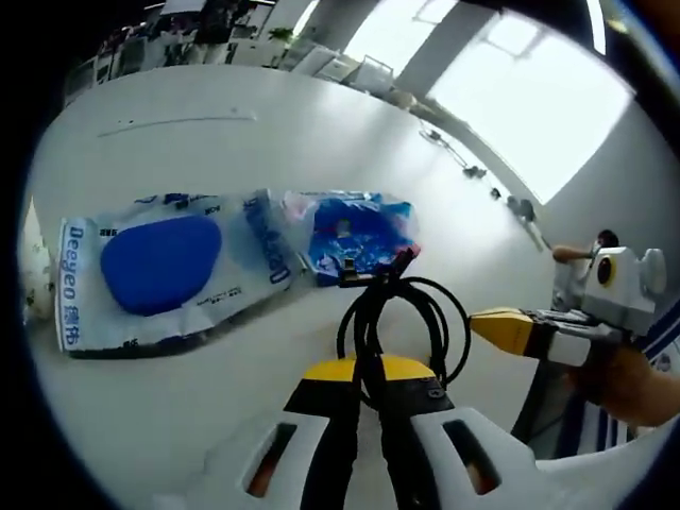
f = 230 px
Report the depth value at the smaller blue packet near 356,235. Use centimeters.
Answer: ~22.0cm
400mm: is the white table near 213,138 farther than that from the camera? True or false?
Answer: false
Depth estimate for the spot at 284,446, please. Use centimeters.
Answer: ~4.6cm
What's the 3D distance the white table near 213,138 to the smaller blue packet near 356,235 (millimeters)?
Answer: ~236mm
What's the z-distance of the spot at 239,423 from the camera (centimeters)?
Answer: ~9.3cm
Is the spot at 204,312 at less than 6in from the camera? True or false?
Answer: true
